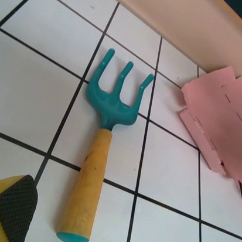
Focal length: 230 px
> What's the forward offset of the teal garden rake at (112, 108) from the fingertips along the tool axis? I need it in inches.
6.7 inches ahead.
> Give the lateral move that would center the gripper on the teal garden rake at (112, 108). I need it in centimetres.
It's 4.0 centimetres left.
